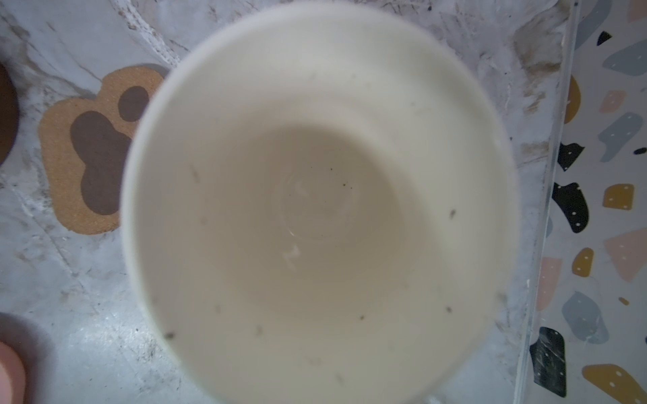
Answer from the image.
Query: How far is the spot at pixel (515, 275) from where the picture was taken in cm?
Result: 19.5
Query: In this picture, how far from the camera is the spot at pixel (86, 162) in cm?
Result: 15.9
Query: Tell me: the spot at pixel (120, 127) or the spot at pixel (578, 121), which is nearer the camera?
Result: spot at pixel (120, 127)
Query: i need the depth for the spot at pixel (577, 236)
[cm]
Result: 22.3
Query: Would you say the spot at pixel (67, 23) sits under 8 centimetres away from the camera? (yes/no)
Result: No.
